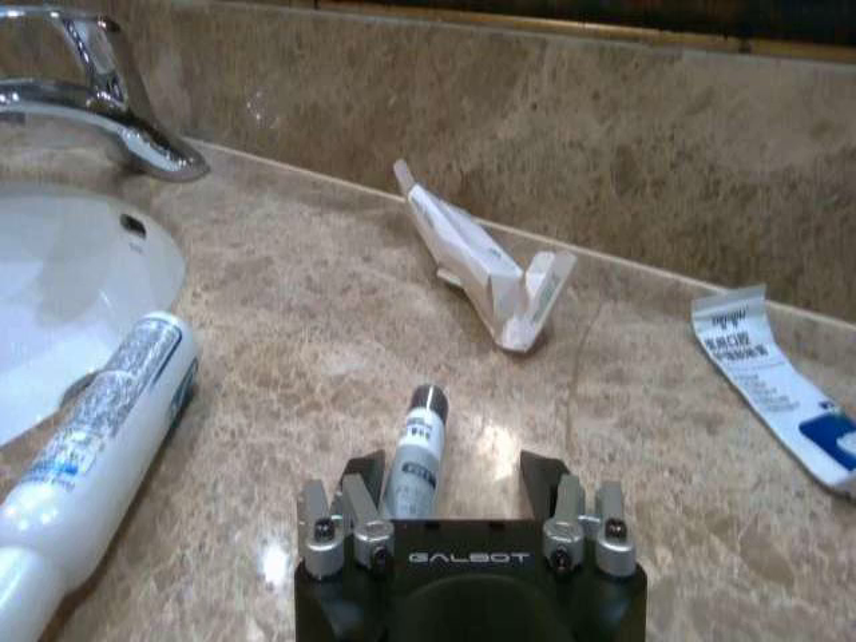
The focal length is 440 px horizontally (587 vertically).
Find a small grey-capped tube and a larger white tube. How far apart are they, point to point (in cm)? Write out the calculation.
Small grey-capped tube: at (416, 458), depth: about 19.3 cm
Larger white tube: at (94, 447), depth: about 18.5 cm
Offset across the image: about 13.8 cm
Depth offset = 19.3 - 18.5 = 0.8 cm
Total distance = sqrt(offset across the image^2 + depth offset^2) = sqrt(13.8^2 + 0.8^2) = 13.8 cm
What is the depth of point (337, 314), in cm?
31.3
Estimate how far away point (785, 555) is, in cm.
19.6
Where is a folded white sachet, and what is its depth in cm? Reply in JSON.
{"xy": [482, 269], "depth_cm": 27.0}
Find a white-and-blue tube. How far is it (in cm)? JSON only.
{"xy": [776, 387], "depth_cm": 26.3}
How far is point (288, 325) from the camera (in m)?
0.304
